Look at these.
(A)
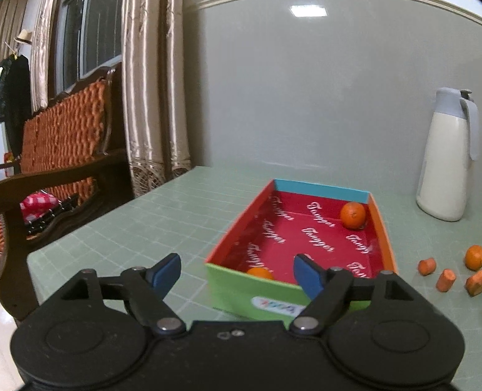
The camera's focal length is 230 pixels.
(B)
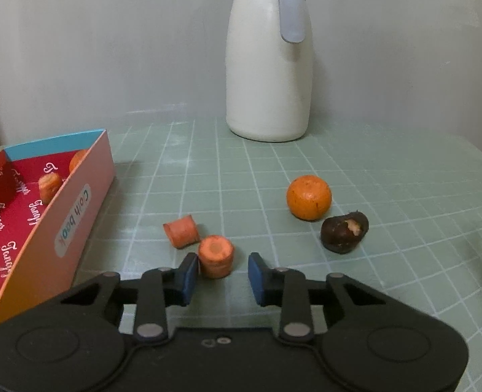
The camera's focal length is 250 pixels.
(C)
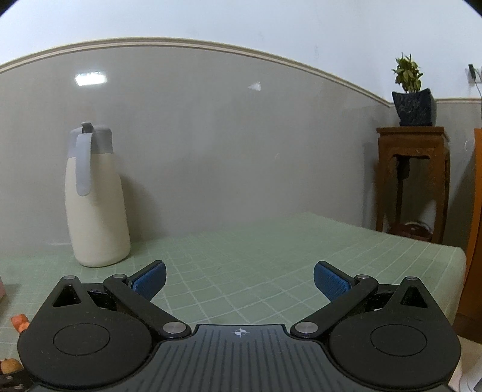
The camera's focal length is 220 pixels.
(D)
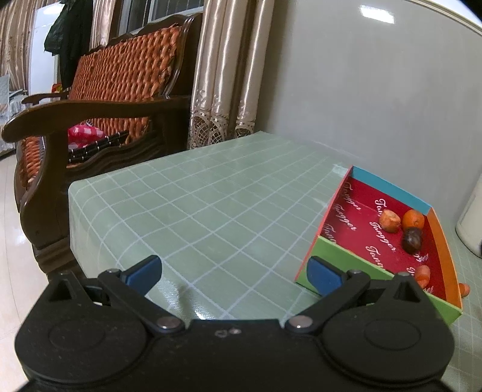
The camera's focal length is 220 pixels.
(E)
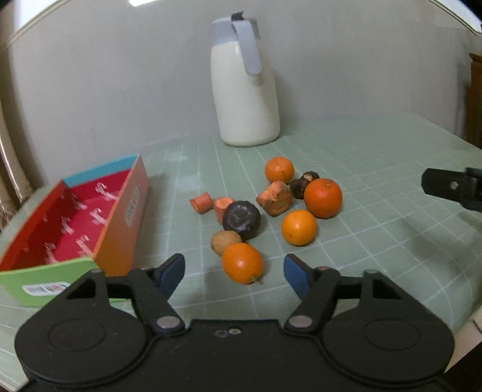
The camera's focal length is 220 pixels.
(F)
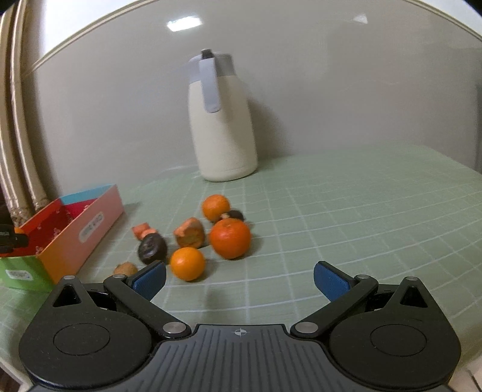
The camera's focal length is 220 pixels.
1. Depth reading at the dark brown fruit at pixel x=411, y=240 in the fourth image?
It's roughly 9.6 inches from the lens.
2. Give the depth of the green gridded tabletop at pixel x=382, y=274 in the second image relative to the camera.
The depth is 6.3 inches.
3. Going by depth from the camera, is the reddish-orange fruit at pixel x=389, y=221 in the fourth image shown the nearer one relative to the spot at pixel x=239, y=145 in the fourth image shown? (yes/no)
Yes
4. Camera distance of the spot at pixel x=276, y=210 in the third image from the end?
About 11.6 inches from the camera.
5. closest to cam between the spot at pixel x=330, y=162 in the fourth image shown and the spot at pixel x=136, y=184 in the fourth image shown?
Going with the spot at pixel x=136, y=184 in the fourth image shown.
